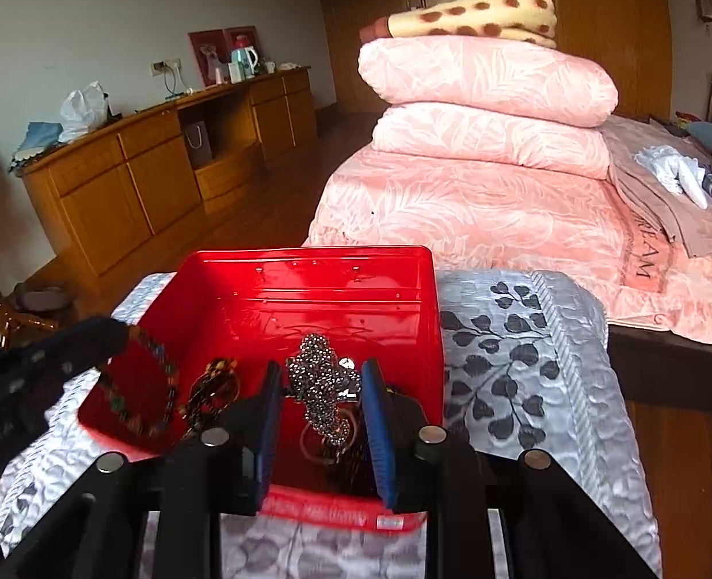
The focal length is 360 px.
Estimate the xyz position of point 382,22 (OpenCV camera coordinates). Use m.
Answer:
(0.090, -0.712, 0.751)

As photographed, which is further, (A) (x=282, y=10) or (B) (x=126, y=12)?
(A) (x=282, y=10)

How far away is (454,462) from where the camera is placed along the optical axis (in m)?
0.071

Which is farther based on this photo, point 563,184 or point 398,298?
point 563,184

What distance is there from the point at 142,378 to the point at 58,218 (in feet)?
4.802

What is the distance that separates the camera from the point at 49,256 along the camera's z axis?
4.535 feet

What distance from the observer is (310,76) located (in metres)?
3.263

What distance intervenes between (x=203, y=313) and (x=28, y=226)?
5.829ft

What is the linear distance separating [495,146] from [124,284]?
1.564 m

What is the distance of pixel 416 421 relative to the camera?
9.2 cm

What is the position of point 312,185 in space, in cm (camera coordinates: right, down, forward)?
(-25.4, -62.7, 205.9)

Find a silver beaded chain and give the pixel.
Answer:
(319, 388)

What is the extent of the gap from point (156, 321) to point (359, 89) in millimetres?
4054

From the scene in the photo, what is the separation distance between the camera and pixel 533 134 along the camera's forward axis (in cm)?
71.7

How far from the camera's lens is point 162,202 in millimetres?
1565

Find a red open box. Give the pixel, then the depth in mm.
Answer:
(316,288), 367 mm

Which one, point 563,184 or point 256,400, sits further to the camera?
point 563,184

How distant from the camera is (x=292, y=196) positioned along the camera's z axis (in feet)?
6.397

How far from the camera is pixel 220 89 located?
5.590ft

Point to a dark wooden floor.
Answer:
(690, 468)
